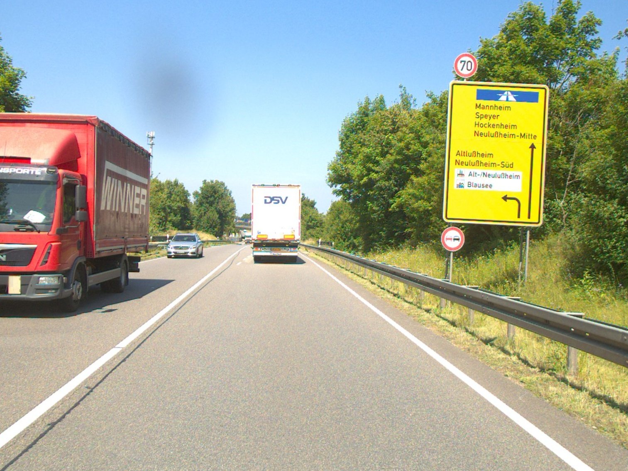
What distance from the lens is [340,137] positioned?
52722 millimetres

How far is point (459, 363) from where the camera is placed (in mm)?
8292

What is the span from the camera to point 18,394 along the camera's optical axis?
6117 mm

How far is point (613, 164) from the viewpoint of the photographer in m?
14.8

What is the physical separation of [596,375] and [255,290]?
37.3 feet

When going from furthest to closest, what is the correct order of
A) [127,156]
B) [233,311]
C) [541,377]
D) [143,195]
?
[143,195] → [127,156] → [233,311] → [541,377]

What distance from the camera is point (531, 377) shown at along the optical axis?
7.22m

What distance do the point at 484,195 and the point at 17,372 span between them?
1278 cm

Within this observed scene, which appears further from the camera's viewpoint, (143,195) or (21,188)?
(143,195)

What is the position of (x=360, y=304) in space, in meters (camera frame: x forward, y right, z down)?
(15.15, 1.04, 1.49)

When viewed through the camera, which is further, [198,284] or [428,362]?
[198,284]

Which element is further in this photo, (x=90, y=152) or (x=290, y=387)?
(x=90, y=152)

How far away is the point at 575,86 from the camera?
20960 mm

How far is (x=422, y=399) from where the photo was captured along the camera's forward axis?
6371mm

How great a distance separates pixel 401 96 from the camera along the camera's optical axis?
54.8 meters

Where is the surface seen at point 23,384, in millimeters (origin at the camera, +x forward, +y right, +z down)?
(6575, -2891, 1411)

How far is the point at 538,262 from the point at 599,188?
4.28 meters

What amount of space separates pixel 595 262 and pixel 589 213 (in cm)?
111

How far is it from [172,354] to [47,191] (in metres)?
6.69

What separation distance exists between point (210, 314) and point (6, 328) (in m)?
3.65

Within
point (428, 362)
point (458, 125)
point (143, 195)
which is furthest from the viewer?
point (143, 195)

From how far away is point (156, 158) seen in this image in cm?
2014

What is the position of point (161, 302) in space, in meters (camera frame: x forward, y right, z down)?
(14.38, -3.29, 1.39)
